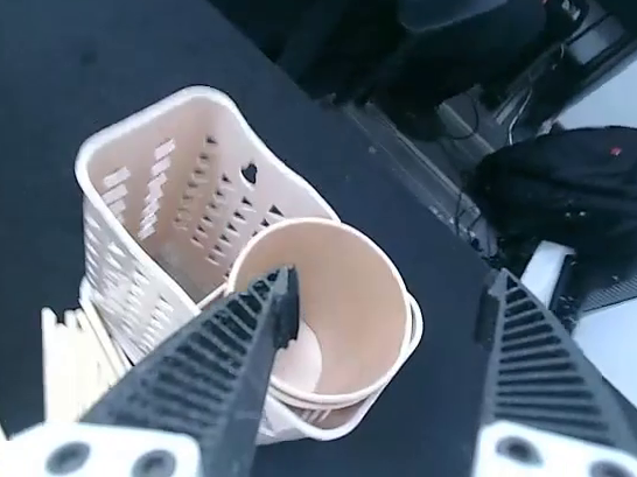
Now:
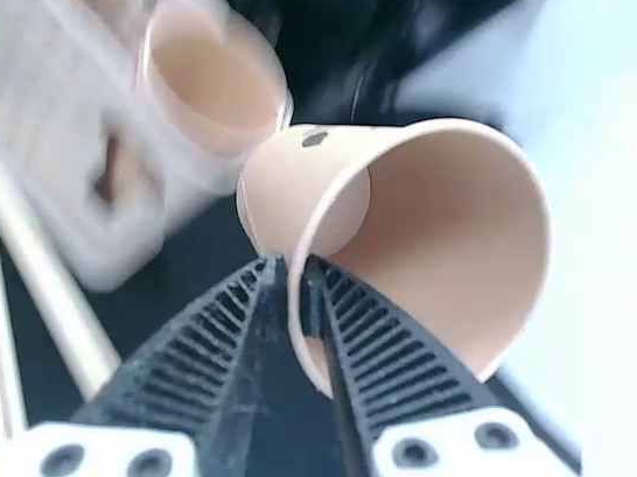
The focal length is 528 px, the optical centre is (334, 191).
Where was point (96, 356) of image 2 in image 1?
out of view
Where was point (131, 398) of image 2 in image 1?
on the gripper
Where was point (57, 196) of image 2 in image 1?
hidden
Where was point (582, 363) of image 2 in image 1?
out of view
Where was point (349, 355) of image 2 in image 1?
on the gripper
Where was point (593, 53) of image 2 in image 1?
out of view
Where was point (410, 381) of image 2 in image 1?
on the gripper
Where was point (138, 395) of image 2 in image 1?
on the gripper
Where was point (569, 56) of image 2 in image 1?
out of view
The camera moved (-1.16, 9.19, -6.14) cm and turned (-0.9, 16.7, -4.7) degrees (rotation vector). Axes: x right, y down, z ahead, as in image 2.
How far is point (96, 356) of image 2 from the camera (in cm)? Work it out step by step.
Match in image 1: out of view, so can't triangulate
Depth ≈ 32.7 cm
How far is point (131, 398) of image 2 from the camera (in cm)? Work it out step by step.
Match in image 1: it moves with the camera, so can't triangulate
Depth ≈ 8.4 cm
